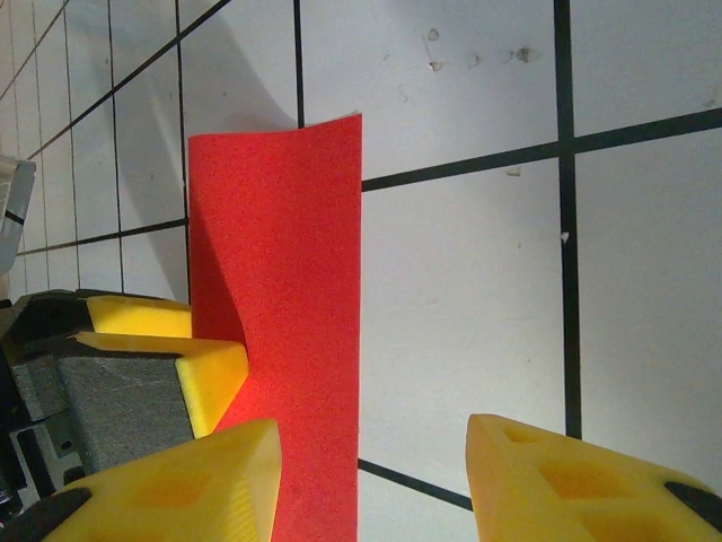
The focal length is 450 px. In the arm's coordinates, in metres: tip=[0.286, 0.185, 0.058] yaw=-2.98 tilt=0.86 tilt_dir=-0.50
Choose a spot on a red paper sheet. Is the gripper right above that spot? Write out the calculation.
Red paper sheet: pixel (299, 343)
Spot straight below the gripper: (483, 395)
Gap right in the image ≈ -0.077 m
Gap up in the image ≈ 0.010 m
Image right, in the arm's axes = (cos(yaw), sin(yaw)) = (cos(-2.98), sin(-2.98)) = (-0.987, -0.161)
Image up, in the arm's axes = (-sin(yaw), cos(yaw)) = (0.161, -0.987)
Move = gap right × image right + gap up × image up = -0.077 × (-0.987, -0.161) + 0.010 × (0.161, -0.987) = (0.078, 0.003) m
New position = tip + move = (0.286, 0.185) + (0.078, 0.003) = (0.364, 0.188) m
Length of the move = √(0.078² + 0.003²) = 0.078 m
Lined up (within 0.02 m)? 0.078 ≥ 0.02, so no
